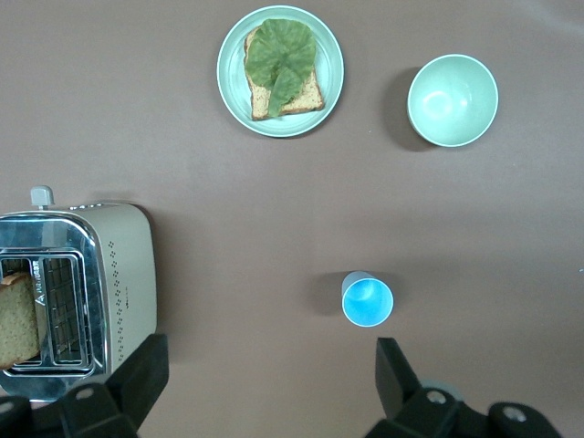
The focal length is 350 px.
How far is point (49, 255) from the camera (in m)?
0.43
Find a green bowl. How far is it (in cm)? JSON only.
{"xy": [453, 98], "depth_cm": 56.2}
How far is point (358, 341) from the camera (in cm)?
62.9
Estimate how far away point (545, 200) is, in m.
0.59
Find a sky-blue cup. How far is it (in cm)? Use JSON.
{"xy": [368, 298], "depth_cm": 58.9}
